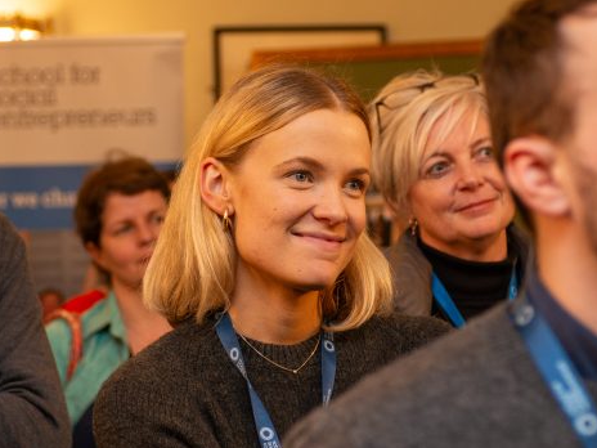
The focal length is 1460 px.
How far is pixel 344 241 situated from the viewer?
8.73ft

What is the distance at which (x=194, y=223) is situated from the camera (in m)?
2.72

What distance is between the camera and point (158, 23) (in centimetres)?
893

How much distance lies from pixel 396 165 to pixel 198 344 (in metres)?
0.93

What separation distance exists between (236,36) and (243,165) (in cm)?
630

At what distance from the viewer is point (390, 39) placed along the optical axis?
9.01 metres

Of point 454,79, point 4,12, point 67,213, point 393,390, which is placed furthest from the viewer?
point 4,12

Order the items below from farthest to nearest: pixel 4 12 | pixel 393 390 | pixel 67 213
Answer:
pixel 4 12, pixel 67 213, pixel 393 390

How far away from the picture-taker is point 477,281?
10.7 feet

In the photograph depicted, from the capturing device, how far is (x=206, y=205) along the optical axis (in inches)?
108

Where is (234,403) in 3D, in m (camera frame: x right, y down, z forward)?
(-0.11, 0.31, 2.47)

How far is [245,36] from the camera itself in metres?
8.91

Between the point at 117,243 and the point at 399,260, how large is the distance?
3.92 ft

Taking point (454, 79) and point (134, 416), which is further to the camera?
point (454, 79)

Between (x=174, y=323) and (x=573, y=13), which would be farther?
(x=174, y=323)

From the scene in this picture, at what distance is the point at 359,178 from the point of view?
2750mm

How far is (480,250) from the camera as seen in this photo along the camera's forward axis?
128 inches

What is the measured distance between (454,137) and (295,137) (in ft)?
2.26

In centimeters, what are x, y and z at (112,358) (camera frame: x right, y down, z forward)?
(-47, 34, 364)

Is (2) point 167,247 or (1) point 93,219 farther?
(1) point 93,219

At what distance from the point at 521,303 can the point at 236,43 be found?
7494 millimetres

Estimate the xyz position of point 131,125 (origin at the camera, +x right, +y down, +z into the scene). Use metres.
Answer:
(-0.85, -0.50, 7.39)

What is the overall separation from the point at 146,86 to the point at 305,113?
16.0 feet
